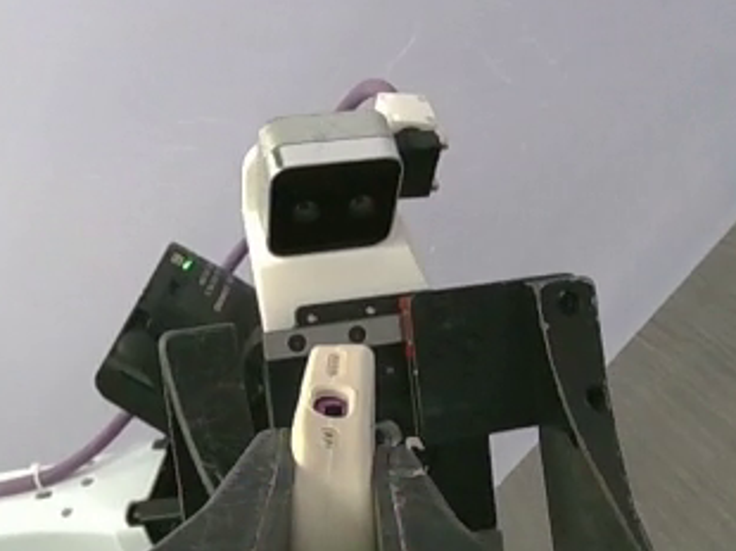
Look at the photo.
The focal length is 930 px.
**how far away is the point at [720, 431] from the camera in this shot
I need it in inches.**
25.0

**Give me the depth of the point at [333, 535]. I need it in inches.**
4.5

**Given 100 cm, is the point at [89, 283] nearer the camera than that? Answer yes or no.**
Yes

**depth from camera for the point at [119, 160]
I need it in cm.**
76.0

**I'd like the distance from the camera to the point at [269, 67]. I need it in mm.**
759

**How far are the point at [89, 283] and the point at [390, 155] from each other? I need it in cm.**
55.8

